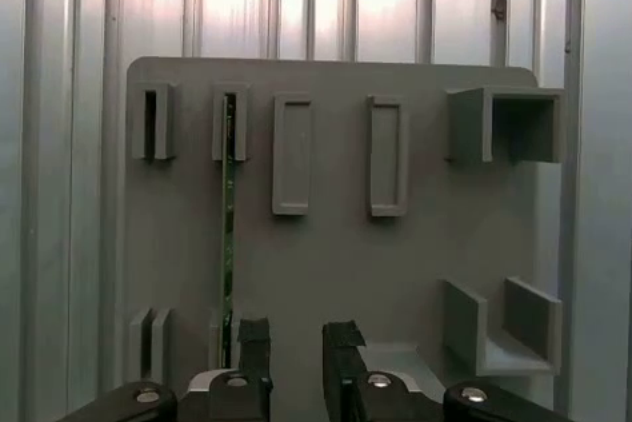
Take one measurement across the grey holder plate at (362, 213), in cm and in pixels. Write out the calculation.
Real size ~ 20.6 cm
Edge pixels: (124, 251), (533, 261)
Size in pixels = sqrt((533 - 124)**2 + (261 - 251)**2) = 409 px
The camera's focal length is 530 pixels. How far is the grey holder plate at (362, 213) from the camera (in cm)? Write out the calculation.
Distance from the camera = focal length * real size / size in pixels = 530 * 20.6 / 409 = 26.7 cm
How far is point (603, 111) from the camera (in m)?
0.28
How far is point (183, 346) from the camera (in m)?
0.26
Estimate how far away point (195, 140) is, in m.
0.26
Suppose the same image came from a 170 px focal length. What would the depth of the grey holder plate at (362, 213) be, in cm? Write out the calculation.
Distance from the camera = focal length * real size / size in pixels = 170 * 20.6 / 409 = 8.6 cm
